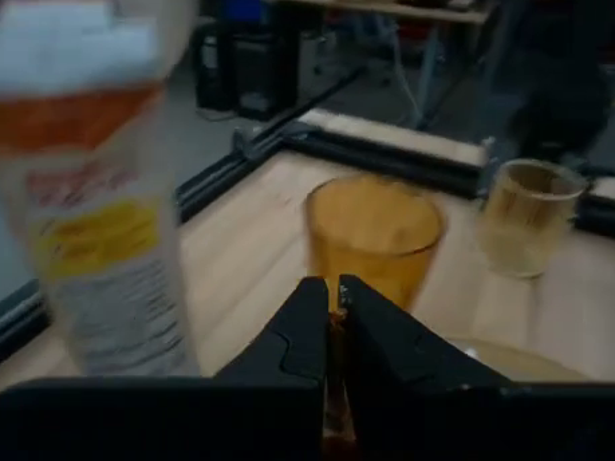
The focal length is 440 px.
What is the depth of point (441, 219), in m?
0.28
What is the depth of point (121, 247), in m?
0.17
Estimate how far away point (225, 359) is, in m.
0.37
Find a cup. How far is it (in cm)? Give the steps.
Pixel: (527, 215)
Edge pixels: (503, 274), (548, 164)
Apparent size = √((548 − 503)² + (274 − 164)²) = 119 px
Physical size ≈ 12.7 cm
Depth = focal length × physical size / apparent size = 440 × 12.7 / 119 = 47.0 cm
